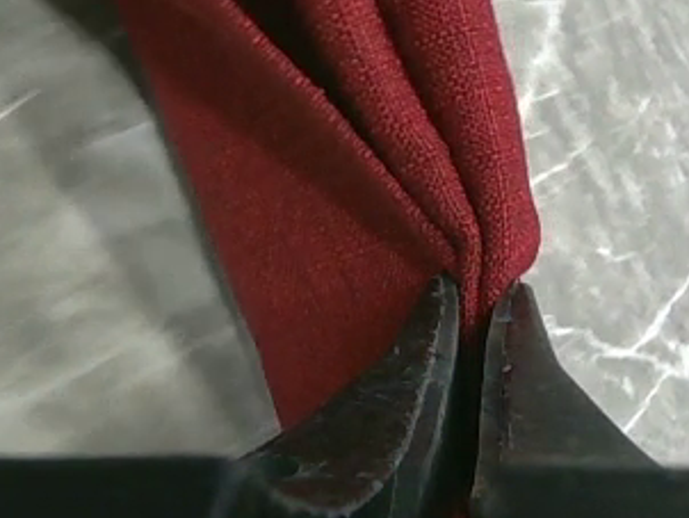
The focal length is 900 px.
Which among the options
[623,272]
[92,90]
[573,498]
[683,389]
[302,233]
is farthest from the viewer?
[683,389]

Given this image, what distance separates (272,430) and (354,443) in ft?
0.421

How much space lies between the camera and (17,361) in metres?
0.173

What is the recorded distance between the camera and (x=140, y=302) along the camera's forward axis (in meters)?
0.190

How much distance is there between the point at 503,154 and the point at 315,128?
0.031 metres

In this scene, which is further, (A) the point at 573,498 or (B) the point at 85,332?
(B) the point at 85,332

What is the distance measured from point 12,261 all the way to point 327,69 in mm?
69

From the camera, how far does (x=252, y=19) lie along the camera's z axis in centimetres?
15.3

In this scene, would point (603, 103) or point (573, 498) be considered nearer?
point (573, 498)

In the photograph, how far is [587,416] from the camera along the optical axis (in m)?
0.087

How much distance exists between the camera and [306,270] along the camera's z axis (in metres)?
0.166

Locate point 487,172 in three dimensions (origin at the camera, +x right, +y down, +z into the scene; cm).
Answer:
(2.2, -1.4, 13.9)

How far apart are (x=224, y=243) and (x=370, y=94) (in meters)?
0.052

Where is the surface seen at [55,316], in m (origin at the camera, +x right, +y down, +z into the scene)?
(-0.052, 0.010, 0.179)

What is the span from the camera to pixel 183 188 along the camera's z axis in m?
0.200

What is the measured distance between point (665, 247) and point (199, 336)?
0.724 feet

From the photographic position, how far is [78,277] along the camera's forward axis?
182 mm

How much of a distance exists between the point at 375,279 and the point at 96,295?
59mm

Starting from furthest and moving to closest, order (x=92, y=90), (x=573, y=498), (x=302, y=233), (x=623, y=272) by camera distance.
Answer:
(x=623, y=272) → (x=92, y=90) → (x=302, y=233) → (x=573, y=498)

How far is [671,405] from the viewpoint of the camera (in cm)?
33.9

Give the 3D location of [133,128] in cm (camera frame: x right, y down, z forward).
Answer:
(-4.2, -2.7, 19.3)

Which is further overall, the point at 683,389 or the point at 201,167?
the point at 683,389

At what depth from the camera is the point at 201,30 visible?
16.0 centimetres
